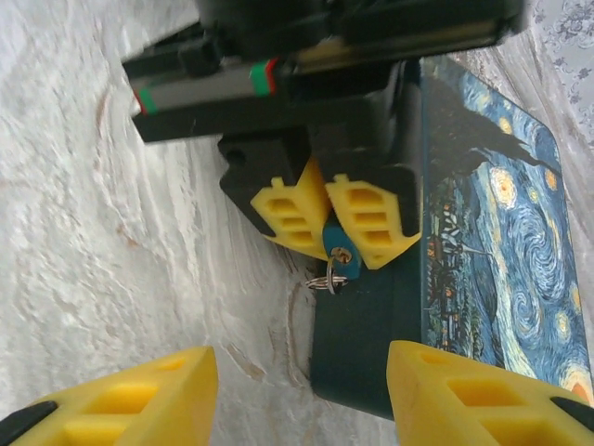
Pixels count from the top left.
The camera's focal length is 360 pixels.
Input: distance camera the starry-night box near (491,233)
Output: 166 millimetres.
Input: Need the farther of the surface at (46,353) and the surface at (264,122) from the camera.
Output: The surface at (46,353).
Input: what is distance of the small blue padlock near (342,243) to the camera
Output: 129 millimetres.
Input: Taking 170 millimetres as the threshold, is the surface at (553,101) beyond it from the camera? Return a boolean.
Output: True
